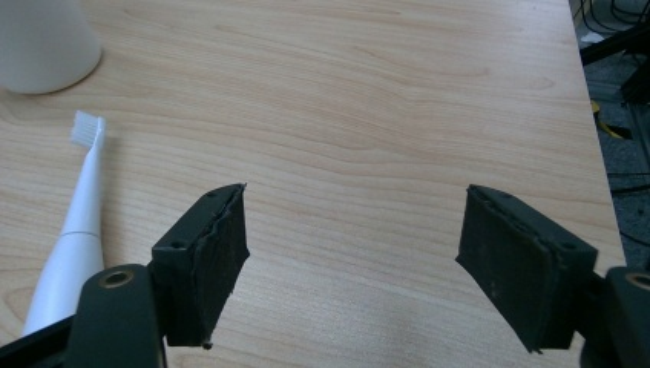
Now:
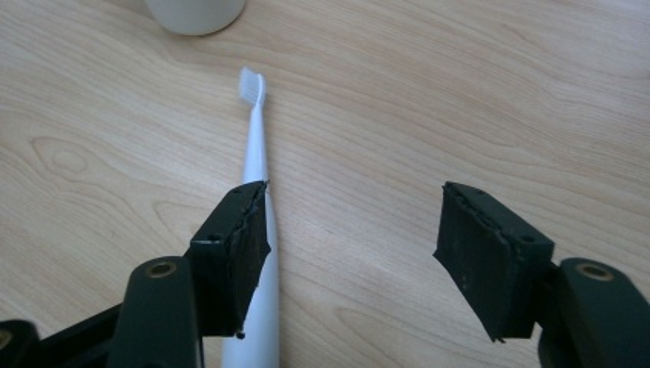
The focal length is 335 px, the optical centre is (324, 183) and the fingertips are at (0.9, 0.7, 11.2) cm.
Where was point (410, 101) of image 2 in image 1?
[266, 123]
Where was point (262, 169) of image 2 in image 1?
[91, 211]
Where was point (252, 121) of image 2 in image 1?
[85, 165]
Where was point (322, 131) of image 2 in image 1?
[173, 164]
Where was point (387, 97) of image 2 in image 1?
[242, 123]
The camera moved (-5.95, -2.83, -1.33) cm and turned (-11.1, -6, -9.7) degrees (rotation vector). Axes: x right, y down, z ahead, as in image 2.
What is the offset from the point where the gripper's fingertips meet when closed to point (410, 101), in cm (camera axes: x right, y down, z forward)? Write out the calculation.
In image 1: (266, 123)
Lens distortion: small
Corrected for the turn = (266, 123) rotated by (11.1, 6, 9.7) degrees = (316, 48)
Disparity in x = 316 − 410 = -94 px
Pixels from centre = 316 − 324 = -8 px
Depth = (focal length × move right − pixels from centre × move ahead) ÷ disparity = (335 × (-5.95) − (-8) × (-1.33)) ÷ (-94) = (-1993.25 − 10.64) ÷ (-94) = -2003.89 ÷ (-94) = 21.3 cm
Right of the camera = (x − centre x) × depth ÷ focal length = (410 − 324) × 21.3 ÷ 335 = 5.5 cm
Down from the camera = (y − centre y) × depth ÷ focal length = (101 − 183) × 21.3 ÷ 335 = -5.2 cm
Offset = (right, down, depth) − fingertips = (5.5, -5.2, 21.3) − (0.9, 0.7, 11.2) = (4.6, -5.9, 10.1) cm
Is that point where the fingertips would close? no
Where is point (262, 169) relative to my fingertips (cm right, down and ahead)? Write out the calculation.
In image 1: (91, 211)
Lens distortion: small
Corrected for the turn = (91, 211) rotated by (11.1, 6, 9.7) degrees = (141, 111)
Disparity in x = 141 − 262 = -121 px
Pixels from centre = 141 − 324 = -183 px
Depth = (focal length × move right − pixels from centre × move ahead) ÷ disparity = (335 × (-5.95) − (-183) × (-1.33)) ÷ (-121) = (-1993.25 − 243.39) ÷ (-121) = -2236.64 ÷ (-121) = 18.5 cm
Right of the camera = (x − centre x) × depth ÷ focal length = (262 − 324) × 18.5 ÷ 335 = -3.4 cm
Down from the camera = (y − centre y) × depth ÷ focal length = (169 − 183) × 18.5 ÷ 335 = -0.8 cm
Offset = (right, down, depth) − fingertips = (-3.4, -0.8, 18.5) − (0.9, 0.7, 11.2) = (-4.3, -1.5, 7.3) cm
Is that point where the fingertips would close? no
